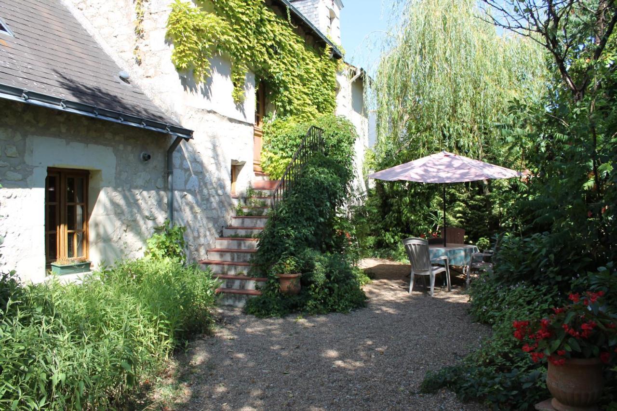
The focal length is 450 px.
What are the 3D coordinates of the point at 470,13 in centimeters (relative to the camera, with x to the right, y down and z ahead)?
(339, -402, 952)

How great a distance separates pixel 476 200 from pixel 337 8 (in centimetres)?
761

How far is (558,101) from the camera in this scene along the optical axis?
13.2ft

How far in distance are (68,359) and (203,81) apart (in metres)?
5.32

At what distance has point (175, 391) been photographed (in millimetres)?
3561

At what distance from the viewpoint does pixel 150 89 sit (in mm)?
6734

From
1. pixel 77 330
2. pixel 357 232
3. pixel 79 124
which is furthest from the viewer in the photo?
pixel 357 232

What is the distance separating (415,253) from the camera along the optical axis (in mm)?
6992

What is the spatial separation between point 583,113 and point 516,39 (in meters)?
6.68

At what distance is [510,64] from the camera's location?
9.54 metres

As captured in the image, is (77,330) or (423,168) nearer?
(77,330)

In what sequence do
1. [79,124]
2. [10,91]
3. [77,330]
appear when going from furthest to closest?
1. [79,124]
2. [10,91]
3. [77,330]

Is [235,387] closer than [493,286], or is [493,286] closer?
[235,387]

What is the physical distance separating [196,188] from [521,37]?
24.7ft

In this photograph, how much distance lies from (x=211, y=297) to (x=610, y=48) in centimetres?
634

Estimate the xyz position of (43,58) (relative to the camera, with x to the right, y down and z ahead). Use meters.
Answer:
(-3.13, -1.74, 5.38)

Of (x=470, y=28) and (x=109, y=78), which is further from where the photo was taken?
(x=470, y=28)

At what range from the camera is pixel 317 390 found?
3672 mm

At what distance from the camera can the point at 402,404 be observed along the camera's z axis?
3355mm

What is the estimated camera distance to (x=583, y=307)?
8.52 ft

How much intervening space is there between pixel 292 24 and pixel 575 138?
7044mm

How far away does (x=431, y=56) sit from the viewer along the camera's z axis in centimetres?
959

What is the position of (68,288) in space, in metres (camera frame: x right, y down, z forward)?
(-2.34, 0.81, 4.43)
